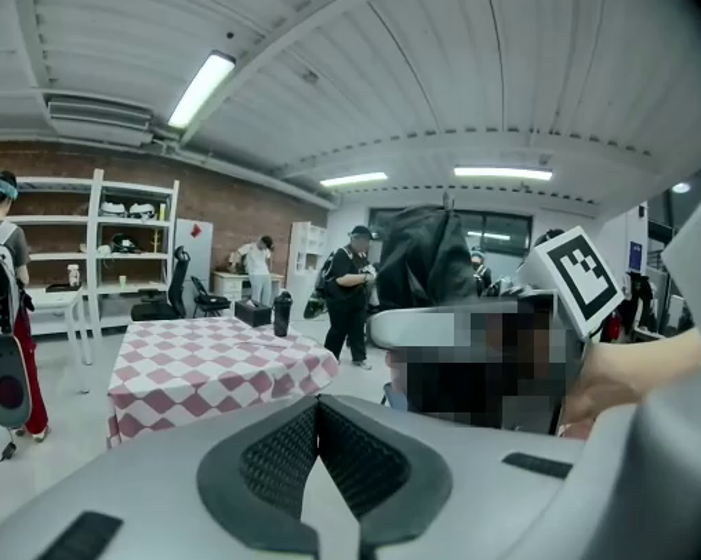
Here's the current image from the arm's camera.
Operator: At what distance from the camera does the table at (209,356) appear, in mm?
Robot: Around 641 mm
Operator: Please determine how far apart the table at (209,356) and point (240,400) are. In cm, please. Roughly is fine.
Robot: Around 21 cm
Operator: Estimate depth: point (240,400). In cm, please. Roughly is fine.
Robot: Around 59 cm
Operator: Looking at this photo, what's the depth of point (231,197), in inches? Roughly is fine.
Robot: Around 133 in
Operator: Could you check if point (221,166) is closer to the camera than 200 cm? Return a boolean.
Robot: False
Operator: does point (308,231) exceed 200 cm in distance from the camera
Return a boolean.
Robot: True
